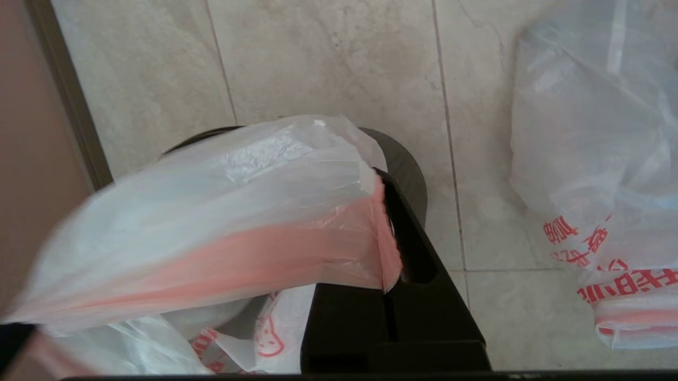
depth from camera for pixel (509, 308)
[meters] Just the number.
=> 0.455
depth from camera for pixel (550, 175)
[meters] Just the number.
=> 0.296
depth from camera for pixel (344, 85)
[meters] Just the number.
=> 0.444
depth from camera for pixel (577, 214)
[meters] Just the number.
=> 0.279
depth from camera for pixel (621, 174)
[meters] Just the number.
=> 0.267
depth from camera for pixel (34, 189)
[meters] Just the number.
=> 0.529
